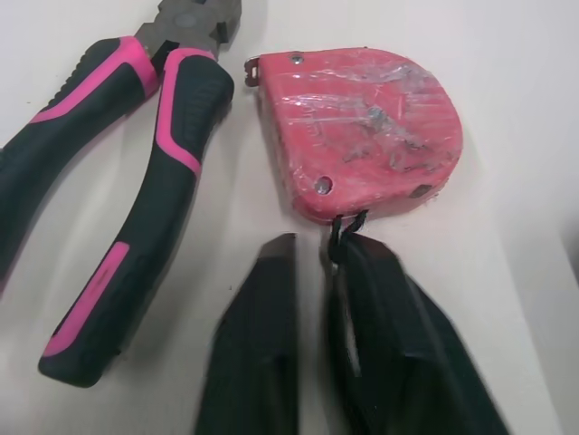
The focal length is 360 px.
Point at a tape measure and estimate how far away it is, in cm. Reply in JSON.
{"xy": [362, 126], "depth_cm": 10.2}
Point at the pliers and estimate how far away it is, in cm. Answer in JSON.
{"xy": [170, 188], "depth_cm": 9.2}
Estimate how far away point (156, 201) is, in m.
0.089
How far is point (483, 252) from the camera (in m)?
0.105
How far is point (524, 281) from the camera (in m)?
0.102
